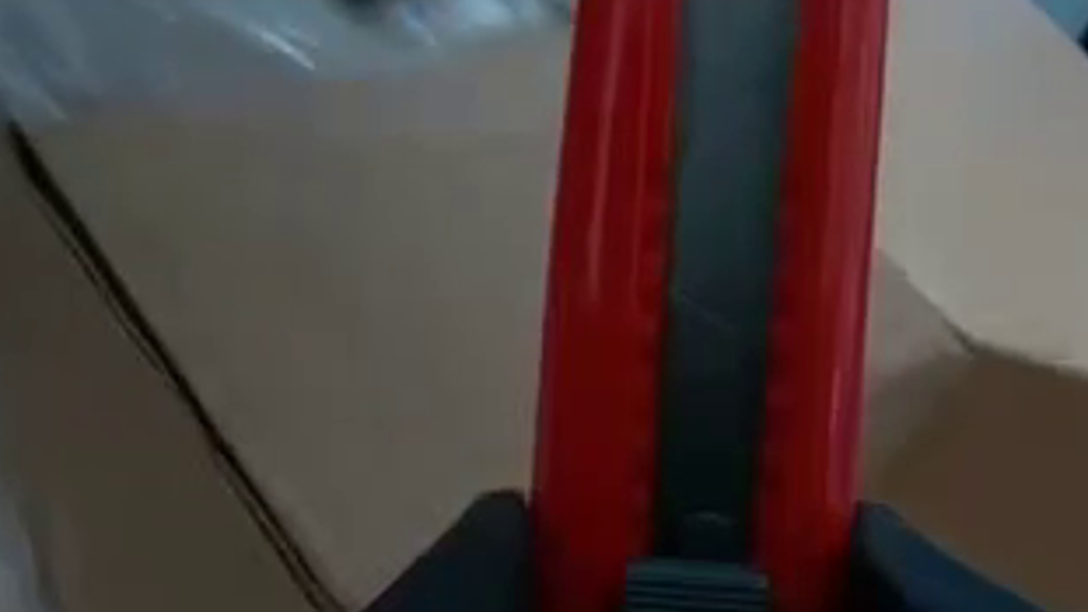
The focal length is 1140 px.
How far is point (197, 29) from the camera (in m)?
0.222
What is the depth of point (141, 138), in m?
0.203
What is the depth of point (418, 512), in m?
0.174
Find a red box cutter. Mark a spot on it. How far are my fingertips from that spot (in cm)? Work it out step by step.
Where the fingertips would meet: at (691, 544), depth ≈ 10.9 cm
Red box cutter: at (722, 131), depth ≈ 9.4 cm
Forward = object depth − fingertip depth = 9.4 − 10.9 = -1.5 cm
Right of the fingertips ≈ 0.1 cm
Down from the fingertips ≈ -3.7 cm
Total distance = √(forward² + right² + down²) = √((-1.5)² + 0.1² + (-3.7)²) = 4.0 cm
